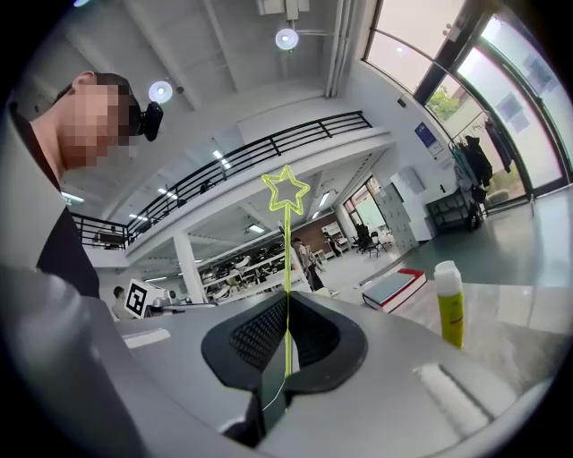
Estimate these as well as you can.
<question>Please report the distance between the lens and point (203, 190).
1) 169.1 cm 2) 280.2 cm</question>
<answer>2</answer>
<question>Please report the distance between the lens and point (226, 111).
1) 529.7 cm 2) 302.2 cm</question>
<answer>2</answer>
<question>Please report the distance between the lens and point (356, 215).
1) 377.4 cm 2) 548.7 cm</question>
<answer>2</answer>
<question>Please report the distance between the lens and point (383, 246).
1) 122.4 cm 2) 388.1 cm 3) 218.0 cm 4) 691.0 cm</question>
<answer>2</answer>
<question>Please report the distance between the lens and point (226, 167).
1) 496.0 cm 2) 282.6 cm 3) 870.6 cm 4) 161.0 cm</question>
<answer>2</answer>
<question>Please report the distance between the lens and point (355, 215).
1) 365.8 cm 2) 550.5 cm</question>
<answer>2</answer>
